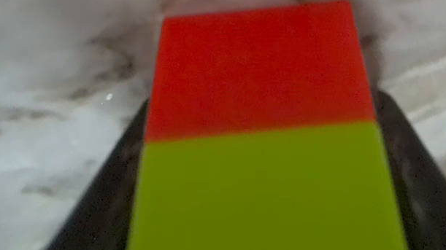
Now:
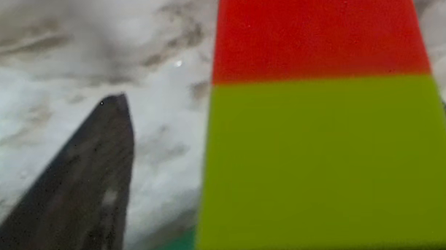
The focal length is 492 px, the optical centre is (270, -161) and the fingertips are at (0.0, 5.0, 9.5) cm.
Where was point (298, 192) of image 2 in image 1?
out of view
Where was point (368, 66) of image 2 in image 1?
[311, 115]
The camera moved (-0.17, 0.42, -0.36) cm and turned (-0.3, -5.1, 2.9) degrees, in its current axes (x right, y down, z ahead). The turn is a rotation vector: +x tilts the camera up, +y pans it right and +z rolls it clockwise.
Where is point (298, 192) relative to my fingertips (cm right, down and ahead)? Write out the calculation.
Match in image 1: out of view, so can't triangulate
Depth ~ 6.6 cm
Right of the camera ~ 0.4 cm
Down from the camera ~ 4.4 cm
Offset = (right, down, depth) - fingertips = (0.4, 4.4, 6.6) - (0.0, 5.0, 9.5) = (0.4, -0.6, -2.9) cm
Would closing now pinch that exact spot? no
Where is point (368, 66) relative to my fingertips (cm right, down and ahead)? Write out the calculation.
Match in image 1: (311, 115)
Lens distortion: small
With the camera's turn undone = (311, 115) rotated by (0.3, 5.1, -2.9) degrees = (369, 112)
Disparity in y = 112 - 66 = 46 px
Pixels from centre = 112 - (-161) = 273 px
Depth = (focal length * move down - pixels from centre * move ahead) / disparity = (492 * 0.42 - 273 * (-0.36)) / 46 = (206.64 - (-98.28)) / 46 = 304.92 / 46 = 6.6 cm
Right of the camera ~ 1.3 cm
Down from the camera ~ 2.9 cm
Offset = (right, down, depth) - fingertips = (1.3, 2.9, 6.6) - (0.0, 5.0, 9.5) = (1.3, -2.1, -2.9) cm
Would closing now pinch that exact spot? no
